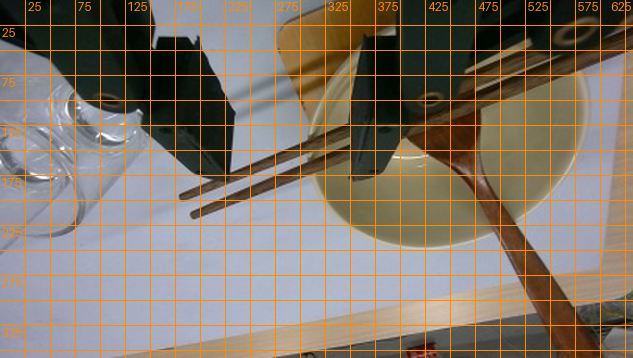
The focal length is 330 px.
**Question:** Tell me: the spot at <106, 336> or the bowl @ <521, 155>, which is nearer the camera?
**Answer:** the bowl @ <521, 155>

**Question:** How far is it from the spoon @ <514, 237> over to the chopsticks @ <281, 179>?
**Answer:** 12.0 cm

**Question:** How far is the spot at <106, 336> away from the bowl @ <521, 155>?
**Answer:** 47.0 cm

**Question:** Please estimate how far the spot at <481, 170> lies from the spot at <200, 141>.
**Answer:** 14.1 cm

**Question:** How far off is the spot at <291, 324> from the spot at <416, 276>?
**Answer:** 14.6 cm

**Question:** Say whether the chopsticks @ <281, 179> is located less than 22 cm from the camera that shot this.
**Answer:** yes

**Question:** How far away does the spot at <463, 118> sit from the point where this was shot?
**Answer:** 16.5 cm

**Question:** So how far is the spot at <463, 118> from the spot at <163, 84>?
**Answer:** 14.3 cm

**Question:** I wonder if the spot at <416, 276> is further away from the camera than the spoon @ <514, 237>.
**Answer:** yes

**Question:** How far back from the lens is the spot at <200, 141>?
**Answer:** 8.0 cm

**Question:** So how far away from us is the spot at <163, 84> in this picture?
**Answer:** 7.3 cm

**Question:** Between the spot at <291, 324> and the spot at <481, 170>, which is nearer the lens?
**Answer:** the spot at <481, 170>

